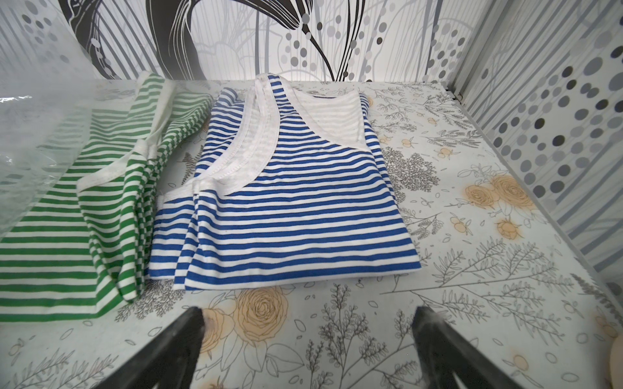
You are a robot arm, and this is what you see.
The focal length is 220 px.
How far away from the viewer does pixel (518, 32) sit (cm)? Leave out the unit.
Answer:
32.1
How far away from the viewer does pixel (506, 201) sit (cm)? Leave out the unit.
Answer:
22.9
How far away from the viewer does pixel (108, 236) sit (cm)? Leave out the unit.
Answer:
17.4
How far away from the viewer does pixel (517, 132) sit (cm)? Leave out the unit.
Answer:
32.2
